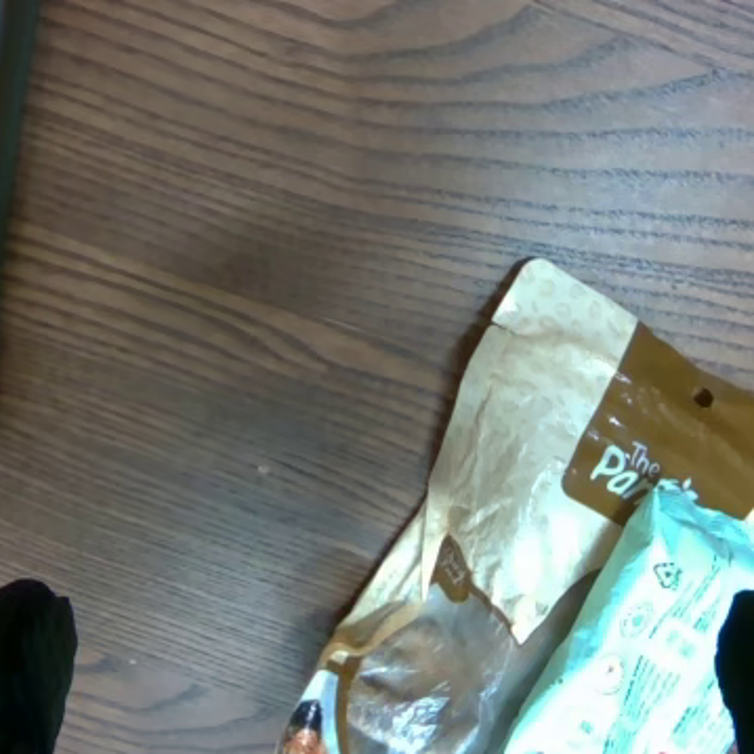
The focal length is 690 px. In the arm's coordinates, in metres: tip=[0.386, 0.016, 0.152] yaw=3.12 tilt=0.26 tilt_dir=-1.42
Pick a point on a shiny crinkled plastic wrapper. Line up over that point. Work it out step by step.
Shiny crinkled plastic wrapper: at (591, 421)
Where the gripper would land: (403, 389)
Gap right in the picture ≈ 0.060 m
Gap up in the picture ≈ -0.003 m
Picture right, in the arm's axes = (cos(yaw), sin(yaw)) = (cos(3.12), sin(3.12)) = (-1.000, 0.022)
Picture up, in the arm's axes = (-sin(yaw), cos(yaw)) = (-0.022, -1.000)
Move = gap right · picture right + gap up · picture up = 0.060 · (-1.000, 0.022) + (-0.003) · (-0.022, -1.000) = (-0.060, 0.004) m
Target = tip + move = (0.386, 0.016) + (-0.060, 0.004) = (0.326, 0.020) m
Distance to move = √((-0.060)² + 0.004²) = 0.060 m
Lined up to begin with (within 0.02 m)? 0.060 ≥ 0.02, so no
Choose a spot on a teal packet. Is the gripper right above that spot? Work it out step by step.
Teal packet: at (624, 700)
Where the gripper would land: (403, 389)
Gap right in the picture ≈ 0.072 m
Gap up in the picture ≈ -0.088 m
Picture right, in the arm's axes = (cos(yaw), sin(yaw)) = (cos(3.12), sin(3.12)) = (-1.000, 0.022)
Picture up, in the arm's axes = (-sin(yaw), cos(yaw)) = (-0.022, -1.000)
Move = gap right · picture right + gap up · picture up = 0.072 · (-1.000, 0.022) + (-0.088) · (-0.022, -1.000) = (-0.070, 0.090) m
Target = tip + move = (0.386, 0.016) + (-0.070, 0.090) = (0.316, 0.106) m
Distance to move = √((-0.070)² + 0.090²) = 0.114 m
Lined up (within 0.02 m)? 0.114 ≥ 0.02, so no
